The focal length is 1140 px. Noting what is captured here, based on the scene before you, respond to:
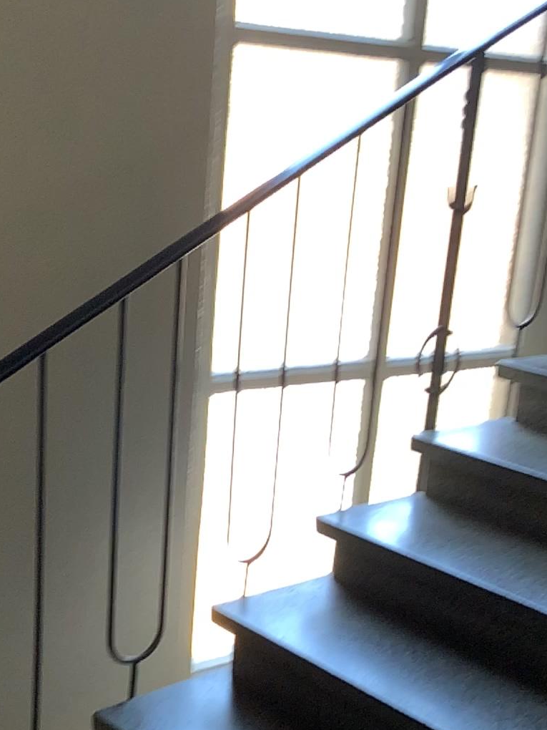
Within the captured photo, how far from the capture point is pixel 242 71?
2.94 m

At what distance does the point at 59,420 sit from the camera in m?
2.51

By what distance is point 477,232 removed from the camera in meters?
3.54

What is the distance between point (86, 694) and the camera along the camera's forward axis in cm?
271

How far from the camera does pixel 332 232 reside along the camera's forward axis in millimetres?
2957

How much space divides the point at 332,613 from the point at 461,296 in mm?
1332

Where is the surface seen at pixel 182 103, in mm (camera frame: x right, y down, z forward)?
(-200, -571, 2556)

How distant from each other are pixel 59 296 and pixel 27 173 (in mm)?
271

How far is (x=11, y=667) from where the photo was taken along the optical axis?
2580 millimetres

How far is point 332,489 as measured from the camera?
3270mm

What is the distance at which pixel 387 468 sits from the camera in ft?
11.0

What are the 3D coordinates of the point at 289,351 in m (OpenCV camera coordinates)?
(0.04, -0.04, 3.09)

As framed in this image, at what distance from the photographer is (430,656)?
2358 mm

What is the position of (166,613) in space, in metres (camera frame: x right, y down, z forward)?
(-0.27, 0.63, 2.86)
